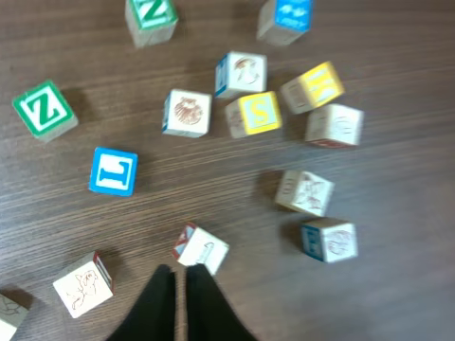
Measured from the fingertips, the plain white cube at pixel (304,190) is eighteen centimetres away.
